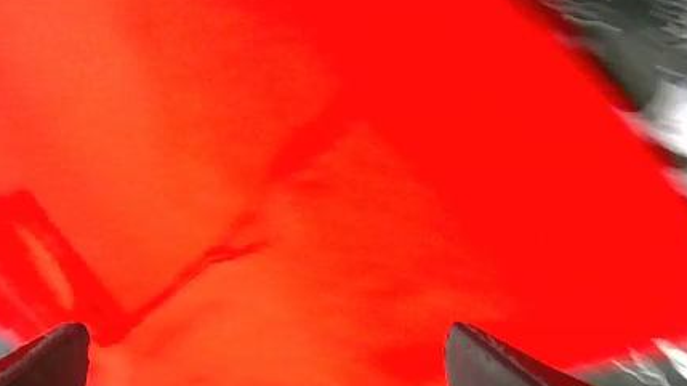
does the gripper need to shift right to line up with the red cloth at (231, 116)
no
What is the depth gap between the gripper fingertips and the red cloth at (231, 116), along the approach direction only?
15.7 cm more.
